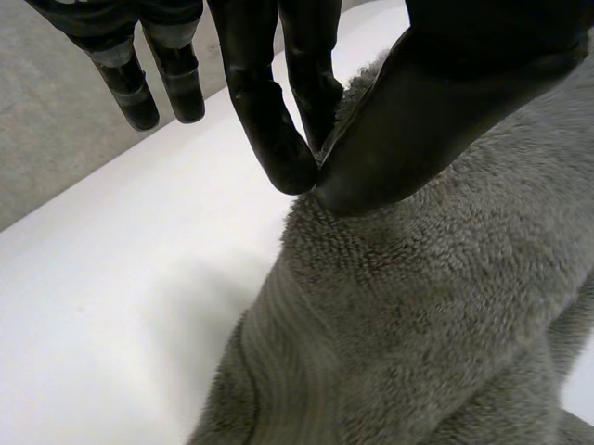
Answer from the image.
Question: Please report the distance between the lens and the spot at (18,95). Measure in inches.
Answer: 21.7 inches

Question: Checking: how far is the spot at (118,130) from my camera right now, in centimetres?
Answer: 65.6 centimetres

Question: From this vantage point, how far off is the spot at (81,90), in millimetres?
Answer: 602 millimetres

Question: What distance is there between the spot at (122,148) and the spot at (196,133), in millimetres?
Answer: 174 millimetres

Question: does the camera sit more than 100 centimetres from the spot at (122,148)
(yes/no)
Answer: No

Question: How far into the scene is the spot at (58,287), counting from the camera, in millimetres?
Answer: 369 millimetres

